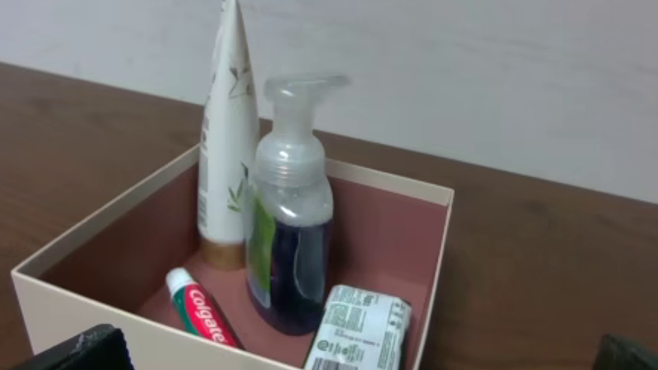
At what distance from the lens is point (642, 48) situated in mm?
480

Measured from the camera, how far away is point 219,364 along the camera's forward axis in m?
0.192

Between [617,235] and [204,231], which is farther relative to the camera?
[617,235]

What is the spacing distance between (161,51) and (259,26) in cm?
14.9

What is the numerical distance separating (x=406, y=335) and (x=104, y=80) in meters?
0.598

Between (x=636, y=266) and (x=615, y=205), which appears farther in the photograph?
(x=615, y=205)

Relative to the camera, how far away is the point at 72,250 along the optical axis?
0.830 ft

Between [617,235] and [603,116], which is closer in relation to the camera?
[617,235]

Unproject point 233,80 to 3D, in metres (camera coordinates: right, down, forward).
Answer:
(-0.056, -0.061, 0.289)

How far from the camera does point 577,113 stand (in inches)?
20.75

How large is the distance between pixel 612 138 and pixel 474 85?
0.550ft

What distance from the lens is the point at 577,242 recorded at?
463 mm

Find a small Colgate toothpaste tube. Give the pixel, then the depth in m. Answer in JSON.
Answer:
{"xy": [204, 318], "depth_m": 0.292}

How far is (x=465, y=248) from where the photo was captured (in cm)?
43.5

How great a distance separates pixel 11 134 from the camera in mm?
534

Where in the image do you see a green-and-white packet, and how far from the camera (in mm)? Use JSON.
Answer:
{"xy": [358, 332], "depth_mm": 286}

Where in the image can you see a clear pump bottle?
(288, 213)

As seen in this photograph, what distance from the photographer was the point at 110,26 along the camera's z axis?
65.4 cm

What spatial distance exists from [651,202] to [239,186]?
501mm

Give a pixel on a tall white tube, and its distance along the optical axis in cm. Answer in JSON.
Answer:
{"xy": [225, 122], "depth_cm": 30.5}

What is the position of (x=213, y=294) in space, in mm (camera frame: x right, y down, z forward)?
(-82, 78, 346)
